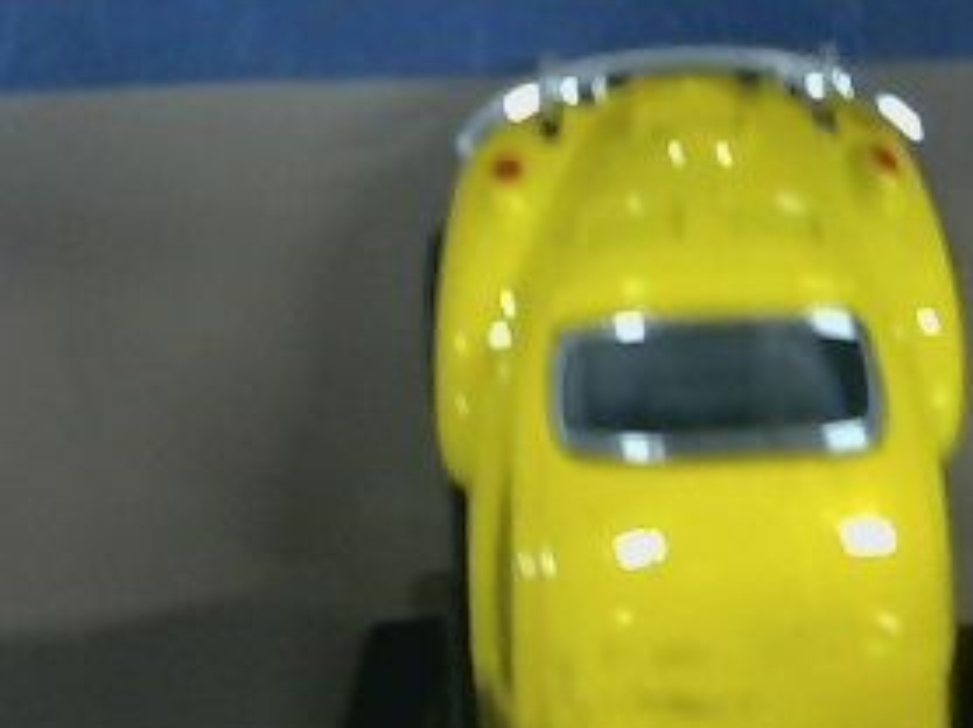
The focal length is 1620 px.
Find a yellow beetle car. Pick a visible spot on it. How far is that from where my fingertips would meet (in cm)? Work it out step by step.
Where the fingertips would meet: at (695, 721), depth: about 16.0 cm
Yellow beetle car: at (694, 288), depth: about 13.0 cm
Ahead = object depth - fingertip depth = 13.0 - 16.0 = -3.0 cm
Right of the fingertips: about -0.2 cm
Down from the fingertips: about -4.5 cm
Total distance = sqrt(ahead^2 + right^2 + down^2) = sqrt((-3.0)^2 + (-0.2)^2 + (-4.5)^2) = 5.4 cm
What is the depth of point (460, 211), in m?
0.142
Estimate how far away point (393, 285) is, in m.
0.163
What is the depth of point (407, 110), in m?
0.160
